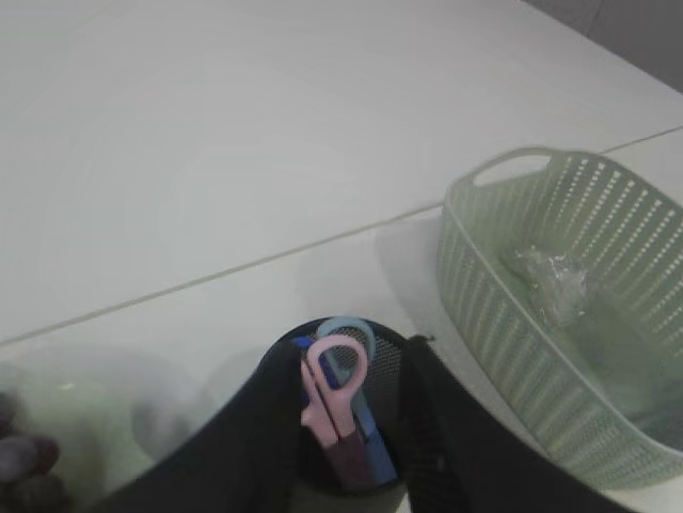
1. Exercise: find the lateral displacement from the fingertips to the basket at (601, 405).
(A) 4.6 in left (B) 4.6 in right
(B) 4.6 in right
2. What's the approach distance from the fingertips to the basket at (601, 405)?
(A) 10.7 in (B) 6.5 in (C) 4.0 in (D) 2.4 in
(C) 4.0 in
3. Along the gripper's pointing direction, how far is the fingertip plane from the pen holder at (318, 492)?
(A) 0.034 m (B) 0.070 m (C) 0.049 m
(C) 0.049 m
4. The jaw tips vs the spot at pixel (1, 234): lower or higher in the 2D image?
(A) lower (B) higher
(A) lower
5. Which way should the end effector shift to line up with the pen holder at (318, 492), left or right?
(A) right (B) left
(B) left
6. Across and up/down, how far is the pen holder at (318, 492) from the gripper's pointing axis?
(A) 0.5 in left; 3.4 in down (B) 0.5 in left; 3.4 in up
(A) 0.5 in left; 3.4 in down
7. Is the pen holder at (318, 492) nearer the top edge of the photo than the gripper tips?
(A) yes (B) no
(B) no
